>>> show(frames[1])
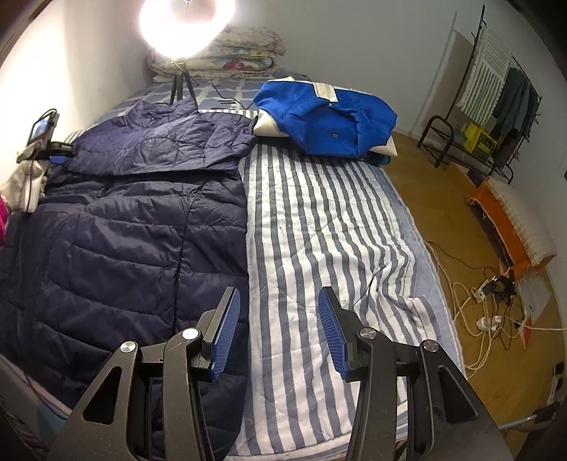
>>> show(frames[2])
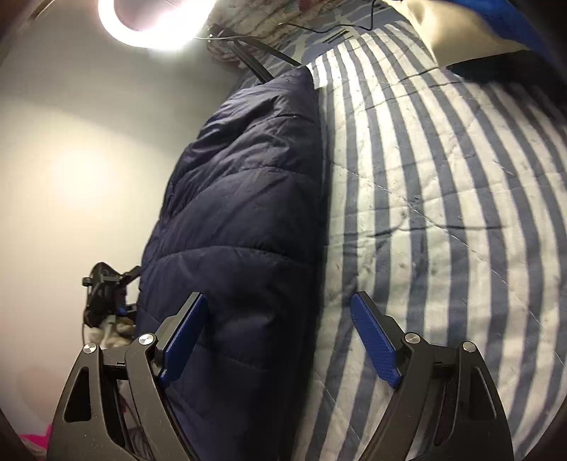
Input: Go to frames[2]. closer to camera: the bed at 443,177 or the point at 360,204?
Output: The bed at 443,177.
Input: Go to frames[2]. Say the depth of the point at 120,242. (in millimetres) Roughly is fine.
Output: Around 483 mm.
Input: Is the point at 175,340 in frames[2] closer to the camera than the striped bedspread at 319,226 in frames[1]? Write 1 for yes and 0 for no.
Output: 1
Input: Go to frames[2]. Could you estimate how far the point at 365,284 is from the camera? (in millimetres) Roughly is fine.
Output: Around 116 mm.
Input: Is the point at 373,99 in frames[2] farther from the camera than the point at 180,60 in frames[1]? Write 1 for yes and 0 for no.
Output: 0
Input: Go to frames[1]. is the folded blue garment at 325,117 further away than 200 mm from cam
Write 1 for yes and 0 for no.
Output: 1
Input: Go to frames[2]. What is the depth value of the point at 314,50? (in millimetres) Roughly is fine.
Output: Around 372 mm.
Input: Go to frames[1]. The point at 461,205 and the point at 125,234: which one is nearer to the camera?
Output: The point at 125,234.
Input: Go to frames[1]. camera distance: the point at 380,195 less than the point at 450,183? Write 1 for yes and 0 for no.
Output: 1
